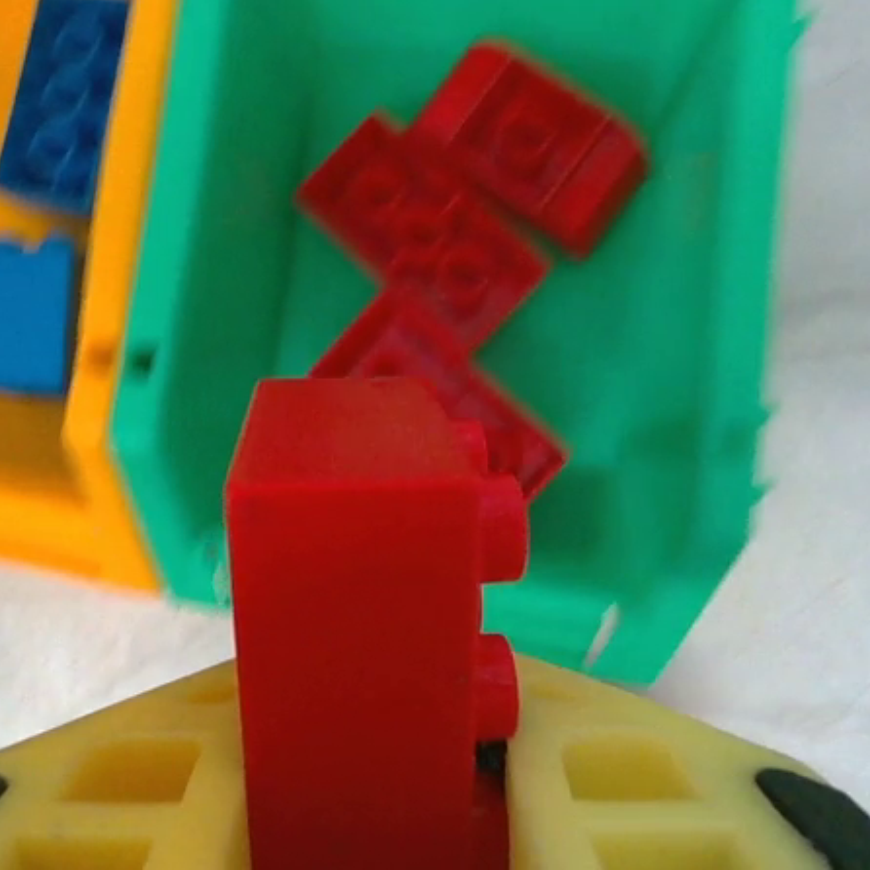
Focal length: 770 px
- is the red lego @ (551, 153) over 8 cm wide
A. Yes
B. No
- B
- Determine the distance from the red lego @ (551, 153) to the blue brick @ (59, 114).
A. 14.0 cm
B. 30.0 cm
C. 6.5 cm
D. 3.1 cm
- A
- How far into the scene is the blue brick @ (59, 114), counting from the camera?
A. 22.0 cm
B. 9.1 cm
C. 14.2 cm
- A
